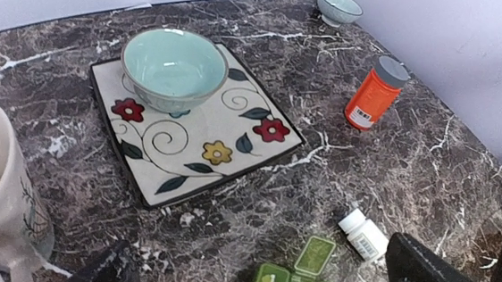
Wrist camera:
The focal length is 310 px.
How far ahead, along the approach direction, is the white bottle from the gripper fingers in millimeters? Answer: Roughly 138mm.
L/R offset to the small bowl at pixel [174, 68] from the tips in millimeters? Answer: Should be 105mm to the left.
The small bowl at pixel [174, 68]: how far in front of the fingers, along the direction the hand points in millimeters? Answer: Roughly 281mm ahead of the tips.
How far must the arm move sideways so the gripper is aligned with the white bottle in millimeters? Answer: Roughly 109mm to the right for the white bottle.
